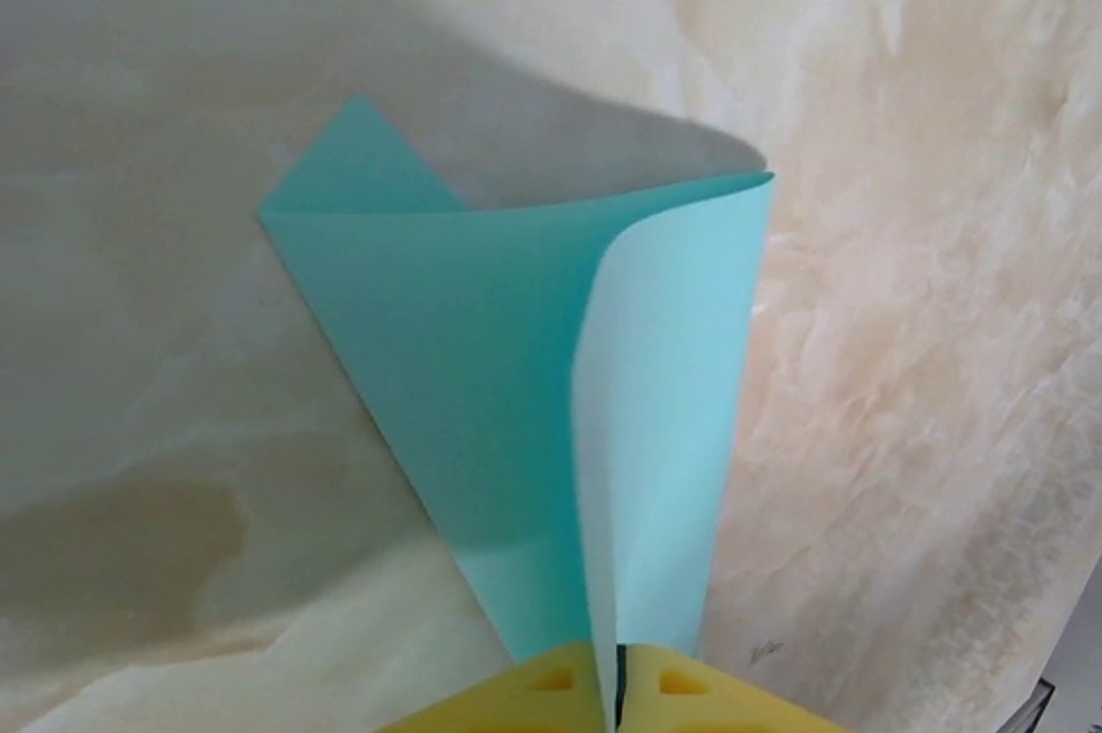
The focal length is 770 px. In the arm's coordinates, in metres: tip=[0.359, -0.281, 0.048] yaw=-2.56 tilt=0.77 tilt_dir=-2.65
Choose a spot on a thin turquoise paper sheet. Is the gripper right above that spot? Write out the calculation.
Thin turquoise paper sheet: at (543, 357)
Where the gripper would land: (478, 565)
Offset right in the image ≈ 0.013 m
Offset up in the image ≈ 0.030 m
Image right, in the arm's axes = (cos(yaw), sin(yaw)) = (cos(-2.56), sin(-2.56)) = (-0.836, -0.549)
Image up, in the arm's axes = (-sin(yaw), cos(yaw)) = (0.549, -0.836)
Move = offset right × image right + offset up × image up = 0.013 × (-0.836, -0.549) + 0.030 × (0.549, -0.836) = (0.006, -0.032) m
Target = tip + move = (0.359, -0.281) + (0.006, -0.032) = (0.365, -0.313) m
Distance to move = √(0.006² + (-0.032)²) = 0.033 m
Lined up (within 0.02 m)? 0.033 ≥ 0.02, so no
